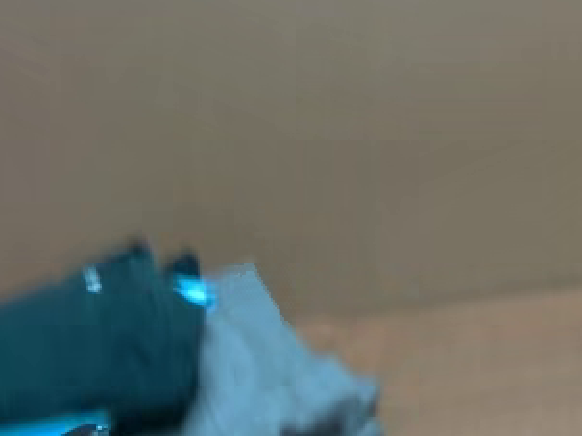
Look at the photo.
Operator: For the log: distance between the spot at (x=442, y=89) and the spot at (x=273, y=179)? Use cm. Round it.
Robot: 19 cm
Operator: For the log: distance between the spot at (x=206, y=154) and the spot at (x=567, y=392)? Use cm. Round it.
Robot: 41 cm
Operator: For the log: distance between the spot at (x=185, y=323) and the spot at (x=540, y=143)? Use cm. Round it.
Robot: 39 cm
Operator: Which is closer to the camera if you compare the spot at (x=206, y=154) and the spot at (x=185, y=323)?
Robot: The spot at (x=185, y=323)
Operator: Relative to the camera, is the spot at (x=567, y=392) nearer than the spot at (x=511, y=196)?
Robot: Yep
Operator: From the camera, how far is the spot at (x=540, y=143)? Use cm. Round it.
Robot: 61 cm
